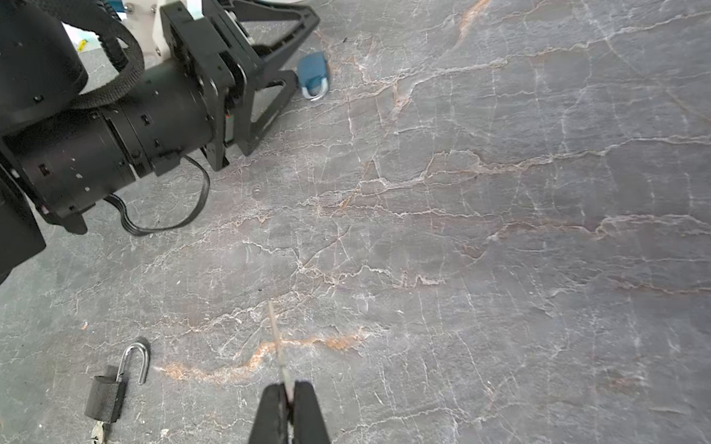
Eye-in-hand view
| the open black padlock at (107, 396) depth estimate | 26.2 centimetres |
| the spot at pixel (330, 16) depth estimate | 31.7 centimetres |
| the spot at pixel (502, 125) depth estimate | 24.2 centimetres |
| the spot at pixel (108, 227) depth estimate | 33.6 centimetres |
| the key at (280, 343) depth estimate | 24.4 centimetres |
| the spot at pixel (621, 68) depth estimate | 23.1 centimetres |
